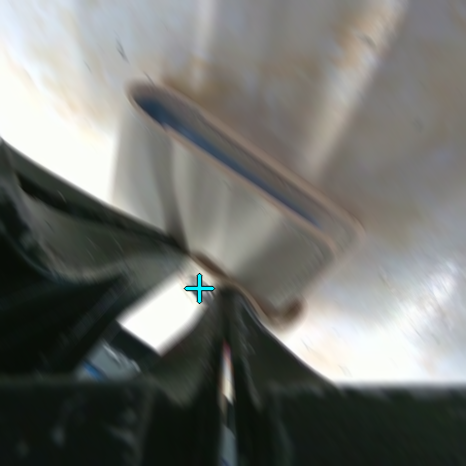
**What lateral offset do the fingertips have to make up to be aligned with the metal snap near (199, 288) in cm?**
1.1 centimeters to the left

